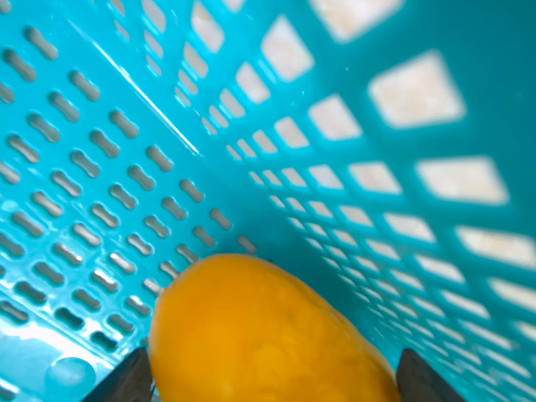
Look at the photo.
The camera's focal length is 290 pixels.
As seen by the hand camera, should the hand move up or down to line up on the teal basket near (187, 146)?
Up.

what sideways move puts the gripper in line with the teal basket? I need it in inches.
Left: 1.4 inches.

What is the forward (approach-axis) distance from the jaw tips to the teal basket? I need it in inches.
1.6 inches.

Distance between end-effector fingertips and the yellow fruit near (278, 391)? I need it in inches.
0.8 inches.

